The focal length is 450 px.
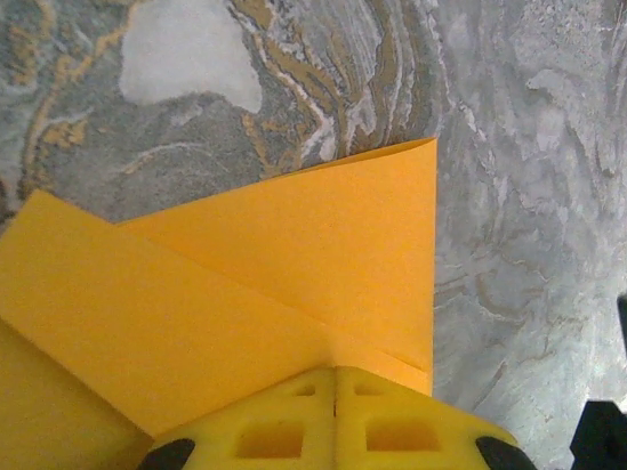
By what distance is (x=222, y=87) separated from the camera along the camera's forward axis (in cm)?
6.5

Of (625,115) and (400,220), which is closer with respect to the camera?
(400,220)

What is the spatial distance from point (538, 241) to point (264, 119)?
13.1 centimetres

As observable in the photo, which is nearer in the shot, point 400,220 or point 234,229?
point 234,229

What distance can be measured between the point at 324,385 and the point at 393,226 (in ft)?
0.119

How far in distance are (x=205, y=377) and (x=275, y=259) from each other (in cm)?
2.2

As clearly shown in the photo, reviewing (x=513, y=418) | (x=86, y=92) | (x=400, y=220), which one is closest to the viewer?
(x=86, y=92)

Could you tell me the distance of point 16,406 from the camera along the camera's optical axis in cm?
5.4

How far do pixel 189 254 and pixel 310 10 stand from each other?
0.044 meters

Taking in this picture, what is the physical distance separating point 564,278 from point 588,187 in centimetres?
4.2

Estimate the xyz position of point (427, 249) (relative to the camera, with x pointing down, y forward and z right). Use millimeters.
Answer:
(3, 108, 28)

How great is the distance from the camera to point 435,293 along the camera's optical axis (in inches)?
4.70

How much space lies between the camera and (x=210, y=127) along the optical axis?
0.214 feet

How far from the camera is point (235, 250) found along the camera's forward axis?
71 mm

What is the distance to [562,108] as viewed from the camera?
0.507 ft

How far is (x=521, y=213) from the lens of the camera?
0.148m

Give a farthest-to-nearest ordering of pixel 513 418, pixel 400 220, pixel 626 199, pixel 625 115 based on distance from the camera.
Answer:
pixel 626 199 > pixel 625 115 > pixel 513 418 > pixel 400 220

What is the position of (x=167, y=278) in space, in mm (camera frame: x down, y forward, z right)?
(6, 63, -20)

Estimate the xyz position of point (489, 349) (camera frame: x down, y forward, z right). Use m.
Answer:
(0.039, 0.152, 0.060)

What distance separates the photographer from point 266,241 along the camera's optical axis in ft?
0.245

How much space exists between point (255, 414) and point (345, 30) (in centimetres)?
6.7

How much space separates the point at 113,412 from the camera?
0.063m

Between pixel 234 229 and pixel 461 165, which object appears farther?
pixel 461 165
